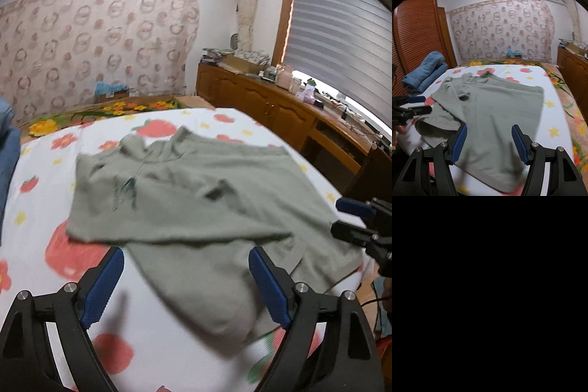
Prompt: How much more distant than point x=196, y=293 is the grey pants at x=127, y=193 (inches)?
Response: Close to 2 inches.

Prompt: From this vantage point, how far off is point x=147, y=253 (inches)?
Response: 6 inches from the camera.

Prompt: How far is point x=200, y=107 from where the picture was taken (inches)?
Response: Around 47 inches.

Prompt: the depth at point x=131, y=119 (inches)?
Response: Approximately 13 inches.

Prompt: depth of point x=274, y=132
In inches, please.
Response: Somewhere near 52 inches.

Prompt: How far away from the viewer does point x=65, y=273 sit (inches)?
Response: Close to 5 inches.

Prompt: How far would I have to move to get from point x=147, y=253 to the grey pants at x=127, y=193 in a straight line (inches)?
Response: 3 inches or so.

